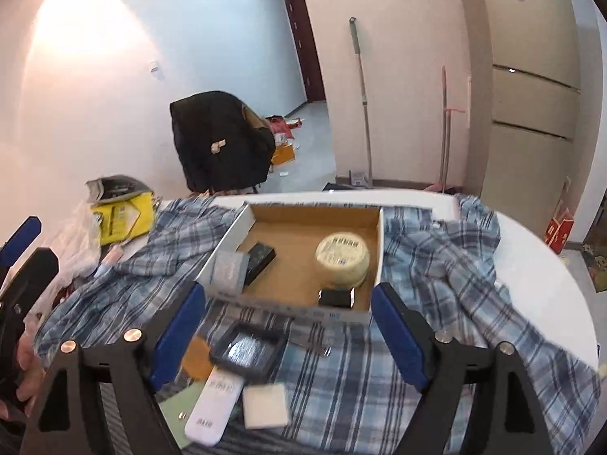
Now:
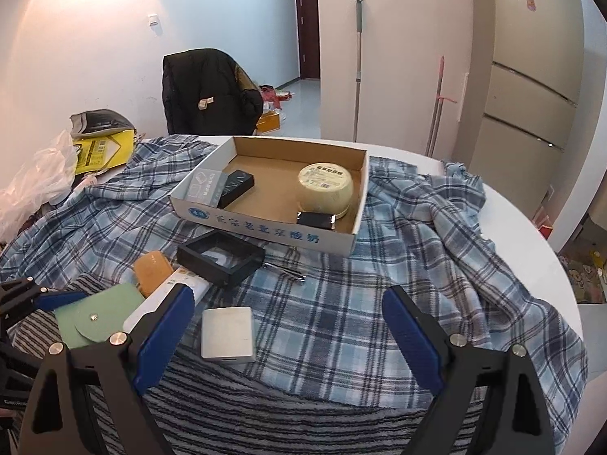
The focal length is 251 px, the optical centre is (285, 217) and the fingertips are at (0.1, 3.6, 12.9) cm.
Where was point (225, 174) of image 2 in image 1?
[246, 253]
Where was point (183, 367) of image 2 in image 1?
[233, 437]
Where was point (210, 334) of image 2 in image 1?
[251, 408]
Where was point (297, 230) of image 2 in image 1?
[319, 310]
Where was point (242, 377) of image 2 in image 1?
[281, 439]
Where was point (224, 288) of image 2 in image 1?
[258, 379]
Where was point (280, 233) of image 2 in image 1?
[304, 312]
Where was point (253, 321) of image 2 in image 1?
[287, 393]
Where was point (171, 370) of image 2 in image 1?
[223, 441]
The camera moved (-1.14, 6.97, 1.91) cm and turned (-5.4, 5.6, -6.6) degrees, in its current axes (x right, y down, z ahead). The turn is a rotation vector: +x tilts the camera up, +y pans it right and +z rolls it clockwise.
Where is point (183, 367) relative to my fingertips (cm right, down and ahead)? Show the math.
In image 1: (233, 437)
Lens distortion: too large to triangulate
Estimated depth: about 16.6 cm
Right of the camera: about -8.3 cm
Down from the camera: about 12.3 cm
From the fingertips = (right, down, depth) - fingertips = (-8.3, 12.3, 16.6) - (0.1, 3.6, 12.9) = (-8.4, 8.7, 3.7) cm
Between the fingers? no
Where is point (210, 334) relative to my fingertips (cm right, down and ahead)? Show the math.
In image 1: (251, 408)
Lens distortion: too large to triangulate
Estimated depth: about 19.5 cm
Right of the camera: about -6.6 cm
Down from the camera: about 10.2 cm
From the fingertips = (right, down, depth) - fingertips = (-6.6, 10.2, 19.5) - (0.1, 3.6, 12.9) = (-6.7, 6.6, 6.6) cm
Between the fingers? no
